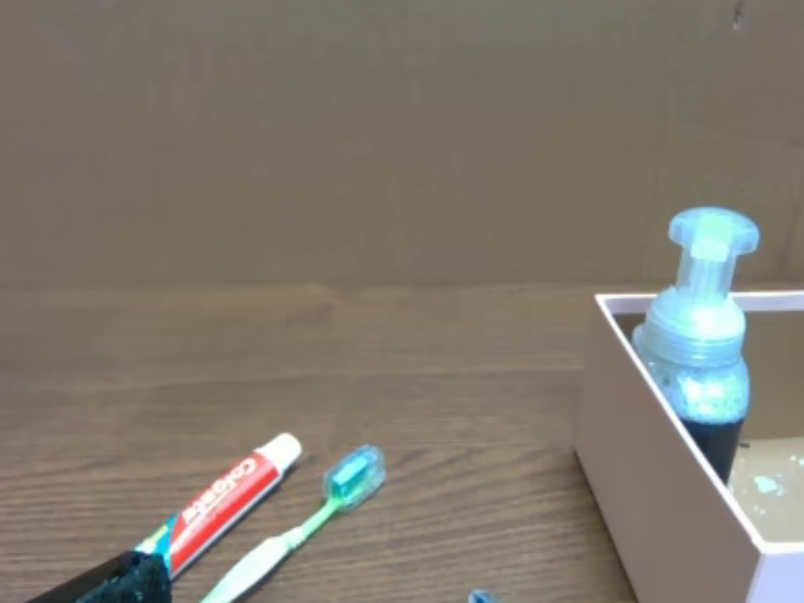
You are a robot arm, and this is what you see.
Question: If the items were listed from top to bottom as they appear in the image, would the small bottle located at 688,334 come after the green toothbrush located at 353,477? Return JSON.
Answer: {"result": "no"}

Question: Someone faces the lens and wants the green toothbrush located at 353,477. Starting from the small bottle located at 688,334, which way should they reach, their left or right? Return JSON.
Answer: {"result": "right"}

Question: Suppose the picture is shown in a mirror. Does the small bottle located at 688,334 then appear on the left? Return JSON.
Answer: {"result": "yes"}

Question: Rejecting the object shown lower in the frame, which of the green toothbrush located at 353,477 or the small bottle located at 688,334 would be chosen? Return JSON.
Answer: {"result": "the small bottle"}

